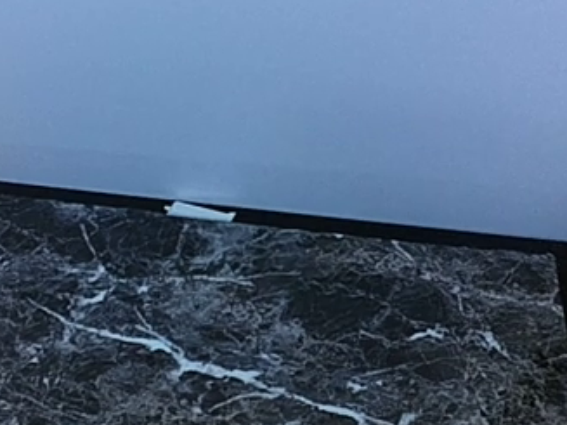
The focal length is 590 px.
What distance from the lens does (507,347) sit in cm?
41.0

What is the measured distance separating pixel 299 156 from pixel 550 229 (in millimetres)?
239

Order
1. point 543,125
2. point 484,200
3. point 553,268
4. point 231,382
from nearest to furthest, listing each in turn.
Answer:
point 231,382, point 543,125, point 553,268, point 484,200

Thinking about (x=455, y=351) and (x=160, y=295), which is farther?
(x=160, y=295)

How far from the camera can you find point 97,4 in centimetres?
42.5

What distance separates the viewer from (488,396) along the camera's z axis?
1.251 ft

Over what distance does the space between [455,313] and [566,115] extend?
0.18 meters

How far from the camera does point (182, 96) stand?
0.47m

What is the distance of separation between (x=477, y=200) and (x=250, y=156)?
199 mm

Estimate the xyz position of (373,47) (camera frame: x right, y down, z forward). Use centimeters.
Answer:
(6.6, -11.9, 41.8)

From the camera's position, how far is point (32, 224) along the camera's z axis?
0.50 meters

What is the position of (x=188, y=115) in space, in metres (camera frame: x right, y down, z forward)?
(-0.079, -0.081, 0.486)

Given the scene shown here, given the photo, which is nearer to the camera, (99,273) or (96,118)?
(99,273)

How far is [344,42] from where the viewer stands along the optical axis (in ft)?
1.37

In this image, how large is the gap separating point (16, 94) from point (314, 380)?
1.181 feet

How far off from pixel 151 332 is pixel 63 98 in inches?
8.77

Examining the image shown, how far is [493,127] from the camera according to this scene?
17.53 inches

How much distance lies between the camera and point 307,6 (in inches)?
15.90

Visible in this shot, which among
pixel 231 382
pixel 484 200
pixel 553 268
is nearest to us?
pixel 231 382

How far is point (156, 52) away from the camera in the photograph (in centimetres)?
44.9

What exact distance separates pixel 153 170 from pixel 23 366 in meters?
0.22

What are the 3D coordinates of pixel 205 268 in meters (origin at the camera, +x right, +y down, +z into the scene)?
(-0.062, 0.044, 0.470)

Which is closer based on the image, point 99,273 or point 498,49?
point 498,49
